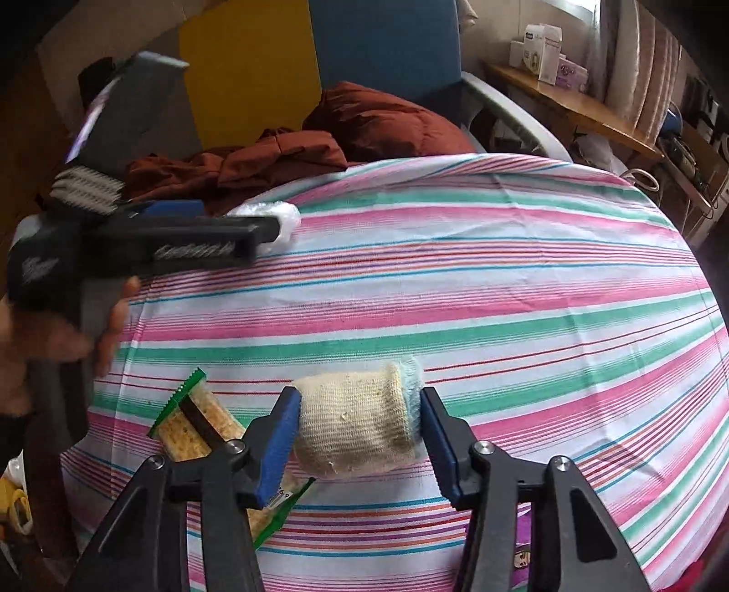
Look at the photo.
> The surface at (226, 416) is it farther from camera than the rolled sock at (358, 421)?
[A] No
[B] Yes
[B]
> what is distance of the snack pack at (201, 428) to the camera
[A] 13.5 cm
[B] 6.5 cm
[A]
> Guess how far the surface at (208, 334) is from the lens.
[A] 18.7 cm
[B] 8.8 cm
[A]
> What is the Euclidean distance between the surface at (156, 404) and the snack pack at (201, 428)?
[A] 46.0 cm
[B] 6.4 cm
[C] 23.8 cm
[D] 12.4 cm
[B]
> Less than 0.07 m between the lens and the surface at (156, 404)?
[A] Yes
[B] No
[B]
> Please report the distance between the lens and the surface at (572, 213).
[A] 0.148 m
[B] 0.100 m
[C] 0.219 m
[C]
